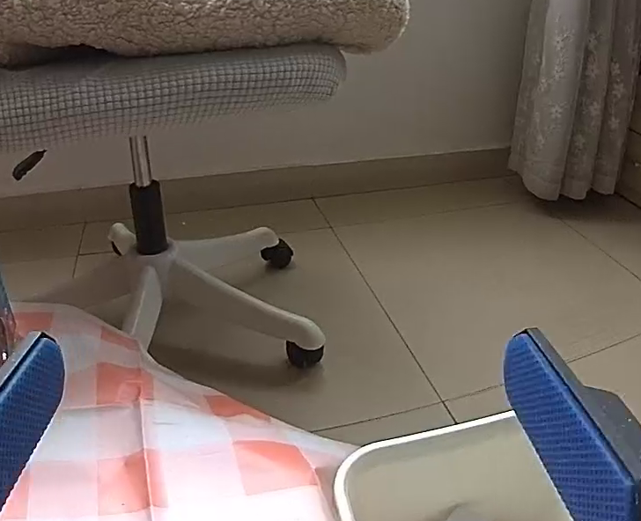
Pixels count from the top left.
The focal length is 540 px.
Q1. How far does the camera sit from the floor tiles at x=507, y=264, in millimeters? Just the number.
A1. 1148

Q2. The point at x=361, y=92 vs the white bin at x=463, y=458: is the first one farther from the camera?
A2. yes

Q3. Please estimate how far the white bin at x=463, y=458 lies from the floor tiles at x=507, y=264. (Unit: millimeters) Just the number.
A3. 788

Q4. camera to the point at x=371, y=58 distance pls
(Unit: millimeters) Just the number.
A4. 1302

